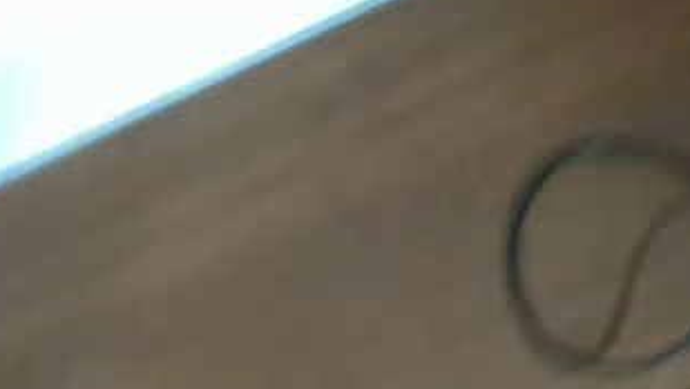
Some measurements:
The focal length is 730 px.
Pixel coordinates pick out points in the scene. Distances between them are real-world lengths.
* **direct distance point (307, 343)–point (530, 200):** 17.9 cm.
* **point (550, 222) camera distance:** 48.1 cm.
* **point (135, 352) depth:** 50.8 cm.
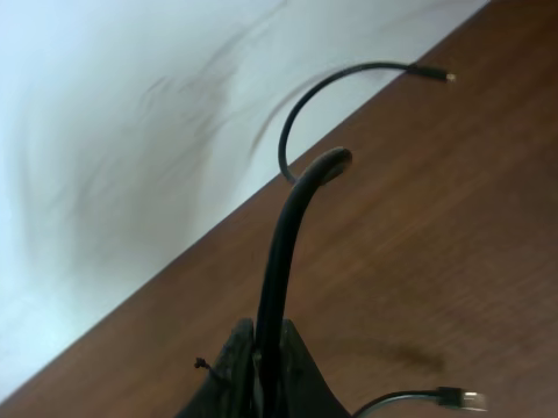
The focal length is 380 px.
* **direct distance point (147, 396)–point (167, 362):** 5.6 cm.
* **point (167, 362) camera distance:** 48.0 cm.
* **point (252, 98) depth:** 33.4 cm.
